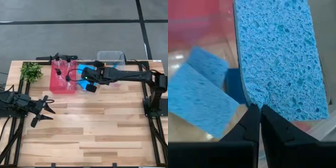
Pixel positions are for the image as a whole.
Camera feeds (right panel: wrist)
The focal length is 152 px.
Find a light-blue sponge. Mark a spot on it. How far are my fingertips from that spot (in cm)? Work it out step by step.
Where the fingertips would meet: pixel (260, 111), depth ~ 10.9 cm
Light-blue sponge: pixel (281, 55), depth ~ 13.2 cm
Forward = object depth - fingertip depth = 13.2 - 10.9 = 2.3 cm
Right of the fingertips ~ 2.0 cm
Down from the fingertips ~ -4.4 cm
Distance = sqrt(forward**2 + right**2 + down**2) = sqrt(2.3**2 + 2.0**2 + (-4.4)**2) = 5.4 cm
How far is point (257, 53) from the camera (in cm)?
13.1
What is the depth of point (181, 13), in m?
0.248
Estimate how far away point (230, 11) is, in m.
0.291
